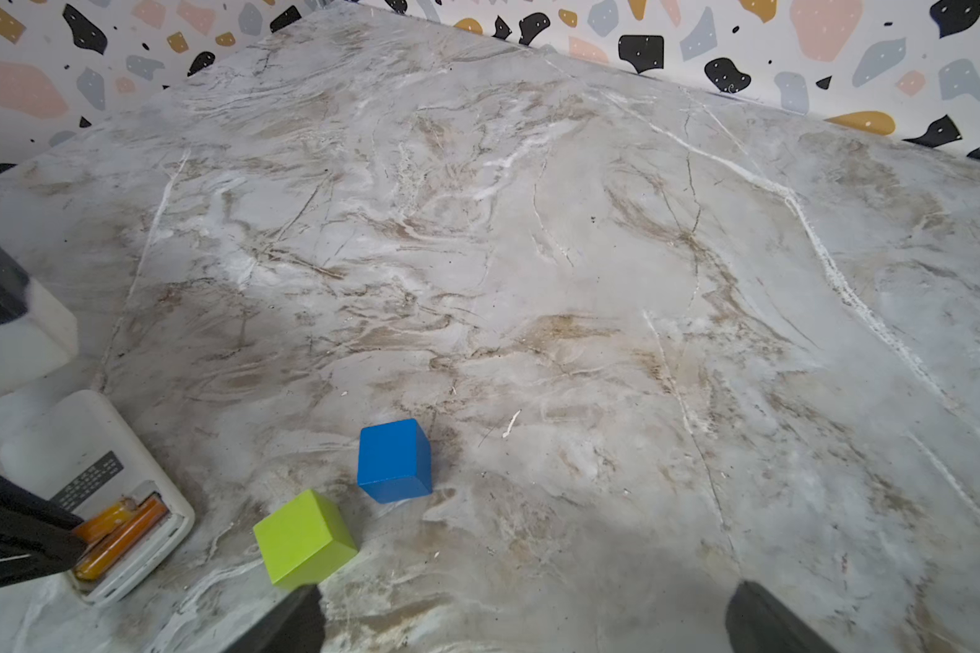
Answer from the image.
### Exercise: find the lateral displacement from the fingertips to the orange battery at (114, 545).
left by 20.4 centimetres

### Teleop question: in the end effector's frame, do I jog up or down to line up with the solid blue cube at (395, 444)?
down

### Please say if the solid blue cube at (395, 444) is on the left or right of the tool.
left

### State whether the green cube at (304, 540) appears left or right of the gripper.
left

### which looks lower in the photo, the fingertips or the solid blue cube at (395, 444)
the fingertips

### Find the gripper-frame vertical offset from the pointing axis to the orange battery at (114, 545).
down by 8.1 centimetres

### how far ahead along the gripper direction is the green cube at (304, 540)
approximately 7.8 centimetres

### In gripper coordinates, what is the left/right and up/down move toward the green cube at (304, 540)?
left by 10.1 centimetres, then down by 6.6 centimetres

